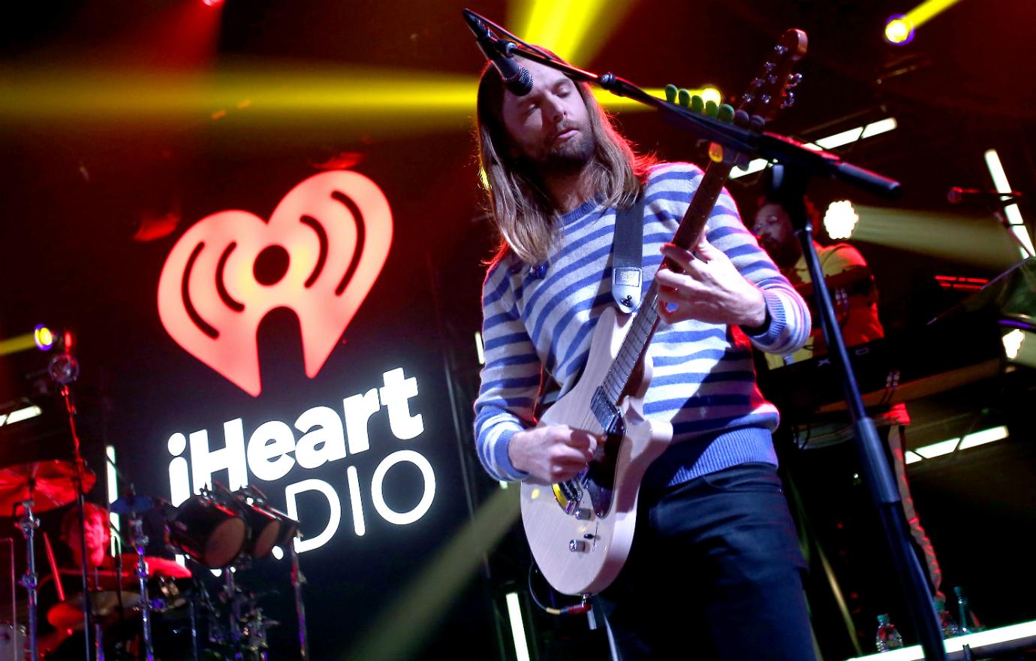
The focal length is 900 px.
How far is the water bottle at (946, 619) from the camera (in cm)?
425.0
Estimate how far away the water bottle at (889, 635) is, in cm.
456.2
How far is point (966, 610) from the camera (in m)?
4.664
